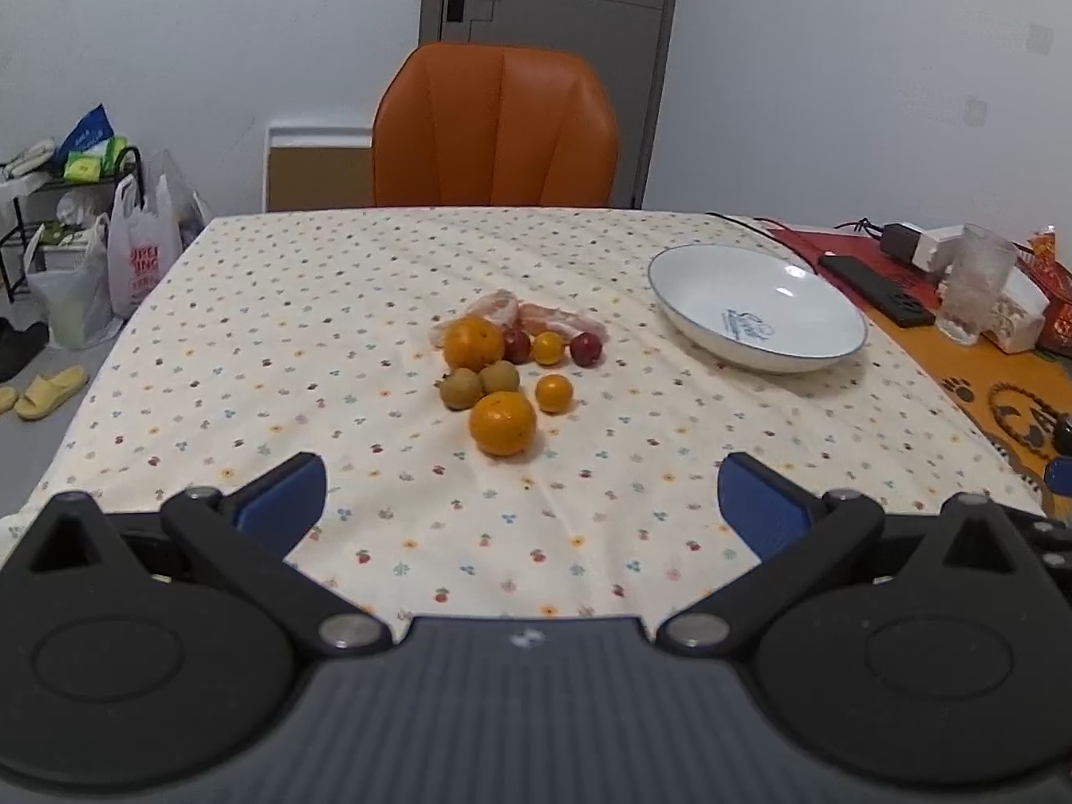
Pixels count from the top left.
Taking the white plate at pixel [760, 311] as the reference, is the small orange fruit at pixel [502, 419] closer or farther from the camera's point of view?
Closer
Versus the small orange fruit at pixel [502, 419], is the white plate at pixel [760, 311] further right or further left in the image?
Right
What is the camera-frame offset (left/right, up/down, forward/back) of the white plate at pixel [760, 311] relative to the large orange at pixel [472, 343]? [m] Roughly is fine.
0.26 meters right; 0.02 meters up; 0.14 meters forward
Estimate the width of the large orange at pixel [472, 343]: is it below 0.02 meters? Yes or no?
No
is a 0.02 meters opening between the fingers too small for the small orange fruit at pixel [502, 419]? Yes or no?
Yes
